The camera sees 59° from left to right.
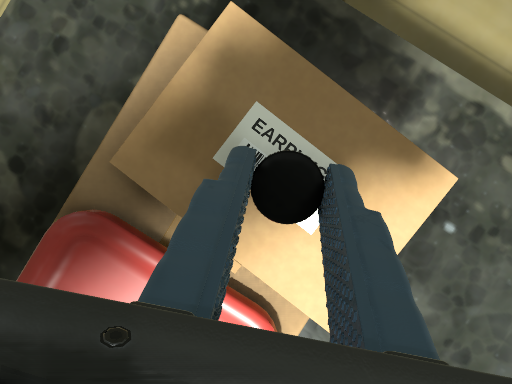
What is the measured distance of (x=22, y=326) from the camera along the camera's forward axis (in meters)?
0.070

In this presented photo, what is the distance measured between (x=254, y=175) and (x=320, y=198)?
31mm

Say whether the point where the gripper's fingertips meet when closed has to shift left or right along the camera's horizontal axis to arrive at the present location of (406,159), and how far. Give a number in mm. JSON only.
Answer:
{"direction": "right", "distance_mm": 69}

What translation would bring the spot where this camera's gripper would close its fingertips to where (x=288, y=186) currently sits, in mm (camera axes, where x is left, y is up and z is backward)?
(0, -3, 10)

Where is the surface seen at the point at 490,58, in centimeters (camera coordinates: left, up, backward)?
(-42.5, 24.2, -82.0)

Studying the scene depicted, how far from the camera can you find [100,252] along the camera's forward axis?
0.946 ft

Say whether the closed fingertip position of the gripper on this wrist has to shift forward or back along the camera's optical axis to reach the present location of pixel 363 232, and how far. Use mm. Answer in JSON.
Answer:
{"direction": "back", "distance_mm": 65}

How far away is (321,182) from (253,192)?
0.098 feet

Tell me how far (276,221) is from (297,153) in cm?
3.1

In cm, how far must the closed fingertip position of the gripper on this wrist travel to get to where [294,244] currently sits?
5.9

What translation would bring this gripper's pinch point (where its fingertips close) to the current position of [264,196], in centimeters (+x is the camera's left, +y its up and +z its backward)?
(1.1, -0.8, 1.0)

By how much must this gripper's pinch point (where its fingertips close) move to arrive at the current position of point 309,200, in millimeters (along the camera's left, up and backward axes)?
(-9, -9, 10)

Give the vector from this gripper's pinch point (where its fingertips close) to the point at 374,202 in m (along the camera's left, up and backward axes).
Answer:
(-0.051, -0.011, -0.044)

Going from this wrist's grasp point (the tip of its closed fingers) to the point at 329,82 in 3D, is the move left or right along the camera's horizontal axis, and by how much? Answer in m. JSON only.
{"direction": "right", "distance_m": 0.026}

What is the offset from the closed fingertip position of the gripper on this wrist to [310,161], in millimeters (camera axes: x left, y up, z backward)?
(-9, 8, 11)

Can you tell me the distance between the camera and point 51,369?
0.208 ft

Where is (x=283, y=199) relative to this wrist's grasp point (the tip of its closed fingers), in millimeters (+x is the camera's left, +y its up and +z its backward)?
(3, -9, 10)

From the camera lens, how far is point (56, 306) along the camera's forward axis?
7.5 centimetres

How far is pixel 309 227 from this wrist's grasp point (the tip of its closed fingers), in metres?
0.054

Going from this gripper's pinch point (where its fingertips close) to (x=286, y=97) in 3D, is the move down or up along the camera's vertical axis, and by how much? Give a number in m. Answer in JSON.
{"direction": "up", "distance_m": 0.047}
